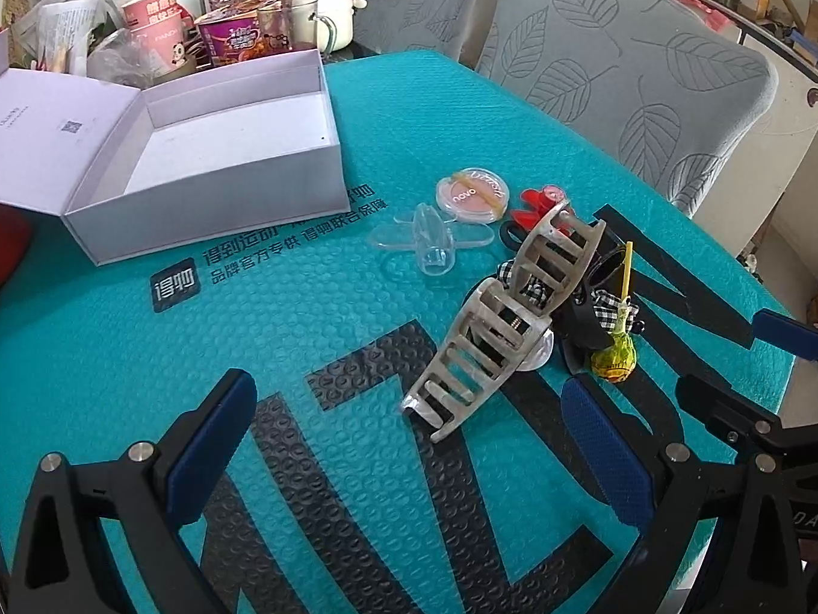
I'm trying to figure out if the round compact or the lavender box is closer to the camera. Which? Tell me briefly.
The lavender box.
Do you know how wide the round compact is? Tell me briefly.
Approximately 55mm.
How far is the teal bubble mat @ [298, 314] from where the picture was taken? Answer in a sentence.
It's roughly 210mm from the lens.
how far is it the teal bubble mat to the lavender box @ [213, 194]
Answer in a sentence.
That's roughly 102mm.
